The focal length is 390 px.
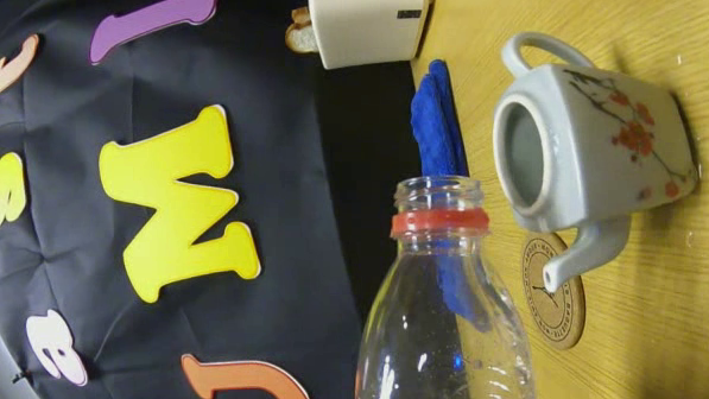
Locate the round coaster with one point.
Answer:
(556, 314)

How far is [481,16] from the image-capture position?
0.34 m

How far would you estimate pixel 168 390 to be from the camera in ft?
2.28

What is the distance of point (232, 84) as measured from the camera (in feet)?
2.03

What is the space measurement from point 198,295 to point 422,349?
68.3 centimetres

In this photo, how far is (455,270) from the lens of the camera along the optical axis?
9.2 centimetres

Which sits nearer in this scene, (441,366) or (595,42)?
(441,366)

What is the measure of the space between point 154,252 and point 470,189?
0.71m

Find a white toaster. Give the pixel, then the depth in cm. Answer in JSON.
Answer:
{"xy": [366, 12], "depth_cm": 40.8}

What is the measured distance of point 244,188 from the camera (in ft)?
2.10

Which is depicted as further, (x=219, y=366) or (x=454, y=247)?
(x=219, y=366)

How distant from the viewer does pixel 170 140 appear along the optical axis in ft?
2.11

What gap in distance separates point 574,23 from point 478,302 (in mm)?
225

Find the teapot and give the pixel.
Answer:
(588, 150)

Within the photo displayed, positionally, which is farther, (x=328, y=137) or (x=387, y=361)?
(x=328, y=137)

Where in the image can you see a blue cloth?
(436, 121)

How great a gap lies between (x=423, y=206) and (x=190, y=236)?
644 mm

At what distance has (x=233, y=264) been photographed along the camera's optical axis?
64.9 cm

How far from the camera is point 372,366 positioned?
0.09 meters

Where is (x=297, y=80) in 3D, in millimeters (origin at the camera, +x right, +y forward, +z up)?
(-106, 615, 234)

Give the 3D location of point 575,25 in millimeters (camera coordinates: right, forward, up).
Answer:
(128, 194, 142)
